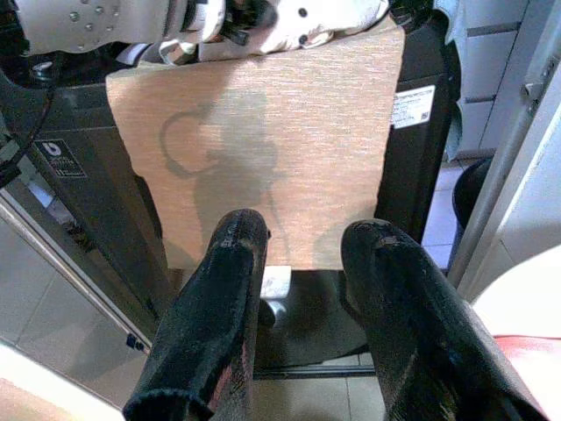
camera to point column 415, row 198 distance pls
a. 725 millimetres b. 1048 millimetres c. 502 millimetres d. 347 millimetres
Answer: c
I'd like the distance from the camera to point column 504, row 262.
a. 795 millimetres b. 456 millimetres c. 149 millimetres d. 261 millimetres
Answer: b
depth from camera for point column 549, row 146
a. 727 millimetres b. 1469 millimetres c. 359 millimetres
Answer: c
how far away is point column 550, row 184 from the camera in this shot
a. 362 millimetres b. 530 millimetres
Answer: a
